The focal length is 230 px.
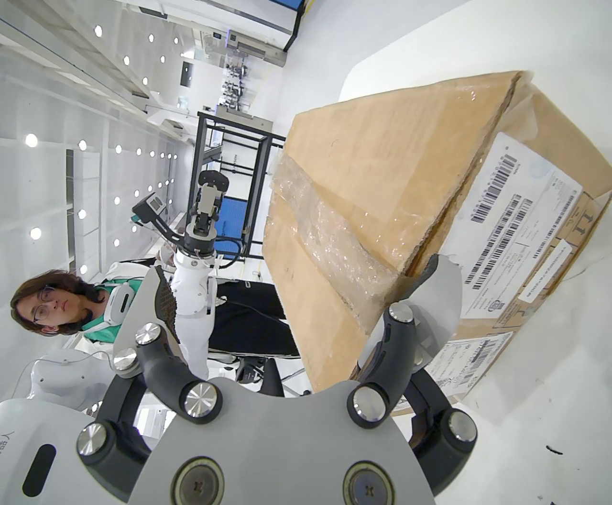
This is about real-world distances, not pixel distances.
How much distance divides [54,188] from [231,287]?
4395mm

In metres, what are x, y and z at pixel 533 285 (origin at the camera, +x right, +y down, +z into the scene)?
(0.168, 0.028, 0.145)

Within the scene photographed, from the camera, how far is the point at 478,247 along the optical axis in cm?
11.3

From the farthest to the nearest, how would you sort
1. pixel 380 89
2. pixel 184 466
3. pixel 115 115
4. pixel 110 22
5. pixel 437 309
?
pixel 115 115 → pixel 110 22 → pixel 380 89 → pixel 437 309 → pixel 184 466

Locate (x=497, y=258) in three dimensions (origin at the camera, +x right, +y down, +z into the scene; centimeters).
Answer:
(11.5, 0.8, 12.1)

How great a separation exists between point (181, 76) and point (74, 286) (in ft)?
19.47

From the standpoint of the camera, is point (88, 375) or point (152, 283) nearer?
point (152, 283)

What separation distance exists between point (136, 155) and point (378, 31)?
18.196 ft

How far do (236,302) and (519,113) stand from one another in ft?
3.46

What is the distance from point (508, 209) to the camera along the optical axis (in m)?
0.11

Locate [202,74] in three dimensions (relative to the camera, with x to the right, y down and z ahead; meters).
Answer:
(-2.007, -3.770, 4.917)

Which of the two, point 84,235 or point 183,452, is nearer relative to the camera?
point 183,452

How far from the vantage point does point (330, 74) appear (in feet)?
7.78

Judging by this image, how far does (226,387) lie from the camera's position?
64mm

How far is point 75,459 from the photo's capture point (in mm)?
290

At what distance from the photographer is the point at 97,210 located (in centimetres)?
436.1

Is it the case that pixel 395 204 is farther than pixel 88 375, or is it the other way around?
pixel 88 375

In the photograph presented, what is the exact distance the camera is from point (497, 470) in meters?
0.17

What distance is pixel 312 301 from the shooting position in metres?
0.22

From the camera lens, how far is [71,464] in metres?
0.28

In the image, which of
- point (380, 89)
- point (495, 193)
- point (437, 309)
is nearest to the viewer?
point (437, 309)

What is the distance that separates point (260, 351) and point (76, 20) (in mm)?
5059

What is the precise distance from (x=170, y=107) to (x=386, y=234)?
6.57m
